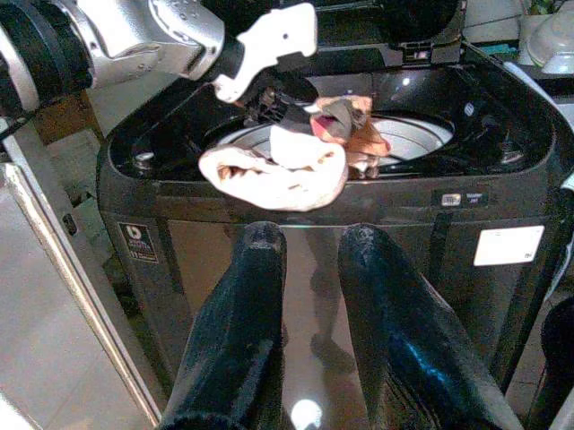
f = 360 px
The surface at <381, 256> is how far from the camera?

3.1 inches.

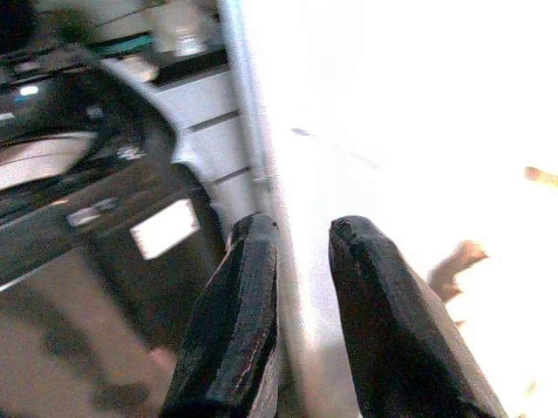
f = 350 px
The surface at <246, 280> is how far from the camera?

2.7 inches.

